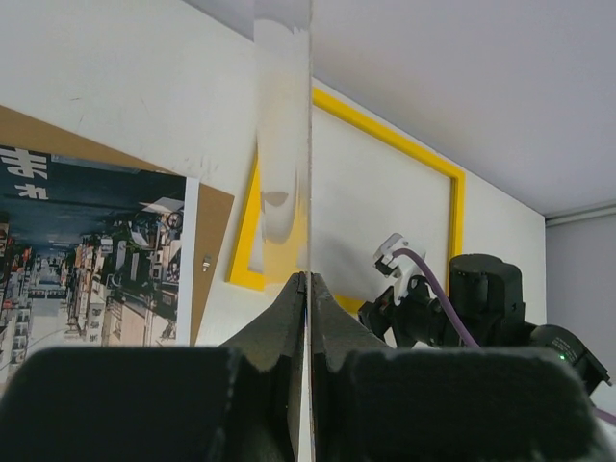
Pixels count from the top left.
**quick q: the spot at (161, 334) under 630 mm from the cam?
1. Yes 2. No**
1. Yes

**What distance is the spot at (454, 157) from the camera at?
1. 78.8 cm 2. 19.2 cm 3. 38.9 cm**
1. 78.8 cm

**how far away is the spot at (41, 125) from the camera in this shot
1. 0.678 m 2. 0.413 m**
2. 0.413 m

